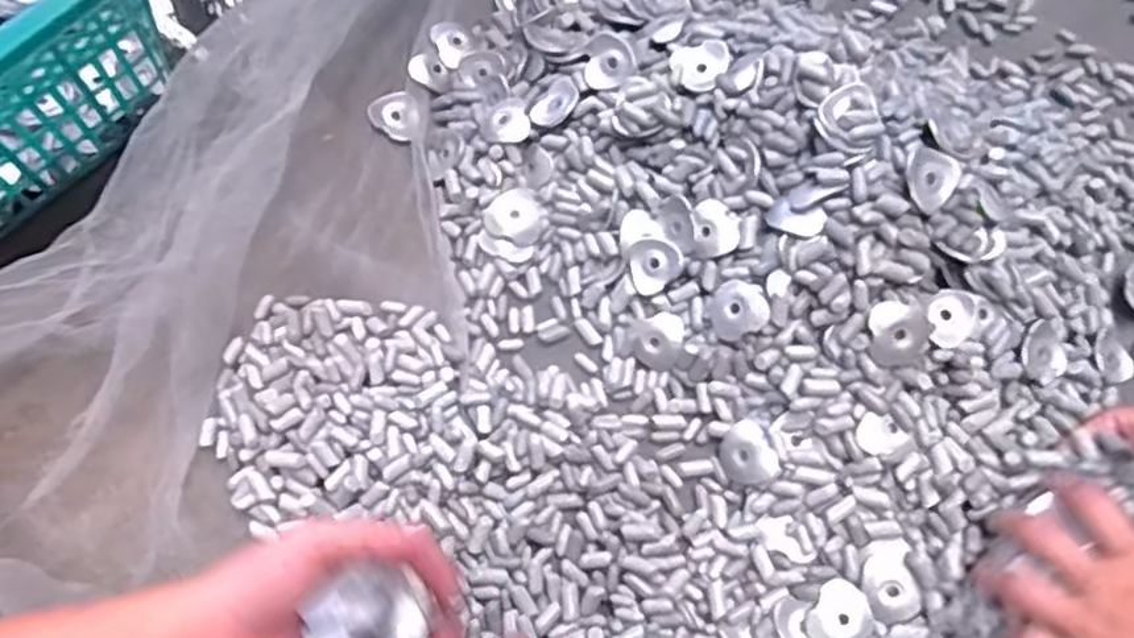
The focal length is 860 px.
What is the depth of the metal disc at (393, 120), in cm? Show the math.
Edges: (367, 115), (420, 115)
Real span ≈ 3.7 cm
Apparent span = 420 − 367 = 53 px
Distance from the camera = focal length × real span ÷ apparent span = 860 × 3.7 ÷ 53 = 60.0 cm
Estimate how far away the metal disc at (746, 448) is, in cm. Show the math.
Edges: (733, 424), (767, 483)
Real span ≈ 4.0 cm
Apparent span = √((767 − 733)² + (483 − 424)²) = 68 px
Distance from the camera = focal length × real span ÷ apparent span = 860 × 4.0 ÷ 68 = 50.6 cm
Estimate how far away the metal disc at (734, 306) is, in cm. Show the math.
Edges: (710, 319), (765, 296)
Real span ≈ 3.6 cm
Apparent span = √((765 − 710)² + (319 − 296)²) = 60 px
Distance from the camera = focal length × real span ÷ apparent span = 860 × 3.6 ÷ 60 = 51.6 cm
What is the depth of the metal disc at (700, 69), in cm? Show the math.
Edges: (669, 59), (732, 59)
Real span ≈ 4.0 cm
Apparent span = 732 − 669 = 63 px
Distance from the camera = focal length × real span ÷ apparent span = 860 × 4.0 ÷ 63 = 54.6 cm
